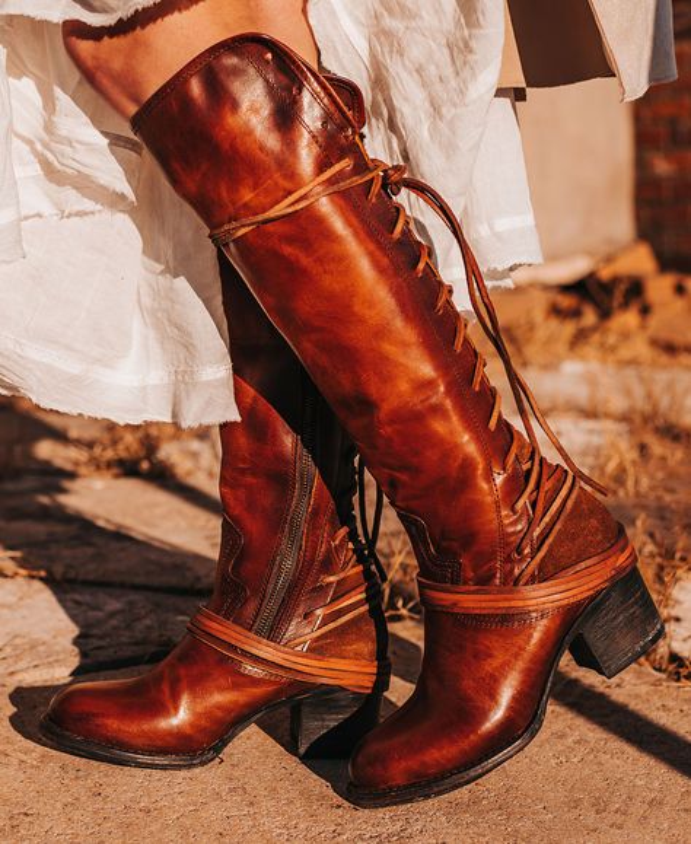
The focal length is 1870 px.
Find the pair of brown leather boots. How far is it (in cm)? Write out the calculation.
Position in the image: (305, 478)
Opposite edges: (270, 41), (422, 793)
Size in the image = sqrt((422 - 270)^2 + (793 - 41)^2) = 767 px
Real size ≈ 56.6 cm
Depth = focal length * real size / size in the image = 1870 * 56.6 / 767 = 138.0 cm
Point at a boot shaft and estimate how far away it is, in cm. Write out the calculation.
Position in the image: (356, 302)
Opposite edges: (207, 53), (531, 573)
Size in the image = sqrt((531 - 207)^2 + (573 - 53)^2) = 613 px
Real size ≈ 44.1 cm
Depth = focal length * real size / size in the image = 1870 * 44.1 / 613 = 134.5 cm
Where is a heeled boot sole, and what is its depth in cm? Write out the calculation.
Position in the image: (308, 732)
Opposite edges: (48, 744), (378, 714)
Size in the image = sqrt((378 - 48)^2 + (744 - 714)^2) = 331 px
Real size ≈ 25.8 cm
Depth = focal length * real size / size in the image = 1870 * 25.8 / 331 = 145.8 cm
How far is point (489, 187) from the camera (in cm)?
152.0
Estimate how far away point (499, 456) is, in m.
1.381
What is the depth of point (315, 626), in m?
1.448
